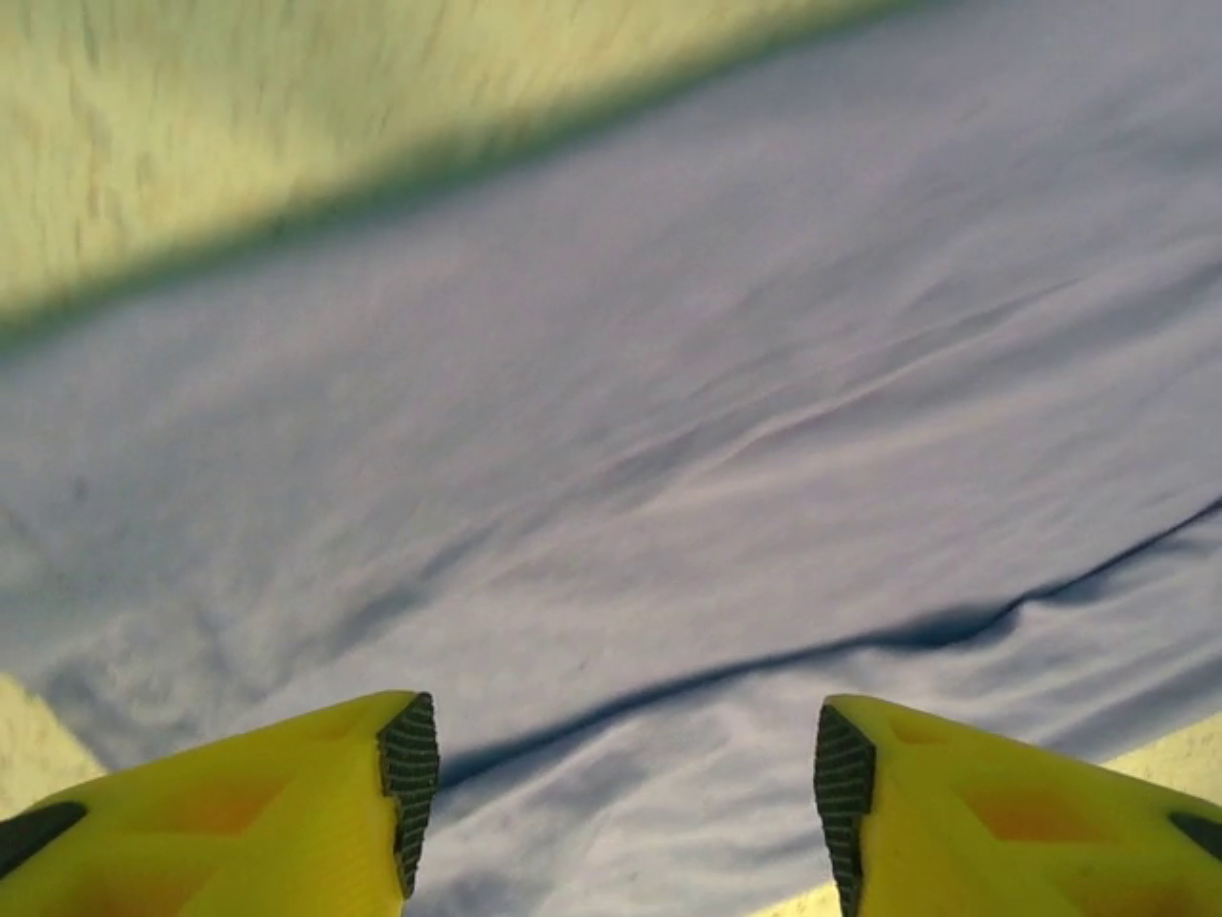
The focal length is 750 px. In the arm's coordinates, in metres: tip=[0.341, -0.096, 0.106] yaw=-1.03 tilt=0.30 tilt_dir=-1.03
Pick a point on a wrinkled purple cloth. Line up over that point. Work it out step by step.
Wrinkled purple cloth: at (669, 440)
Going straight down, the gripper lands at: (501, 423)
Error right in the image ≈ 0.042 m
Error up in the image ≈ -0.010 m
Image right, in the arm's axes = (cos(yaw), sin(yaw)) = (cos(-1.03), sin(-1.03)) = (0.515, -0.857)
Image up, in the arm's axes = (-sin(yaw), cos(yaw)) = (0.857, 0.515)
Move = error right * image right + error up * image up = 0.042 * (0.515, -0.857) + (-0.010) * (0.857, 0.515) = (0.013, -0.041) m
Goal = tip + move = (0.341, -0.096) + (0.013, -0.041) = (0.354, -0.137) m
Distance to move = sqrt(0.013^2 + (-0.041)^2) = 0.043 m
Lined up before the move (within 0.02 m)? 0.043 >= 0.02, so no
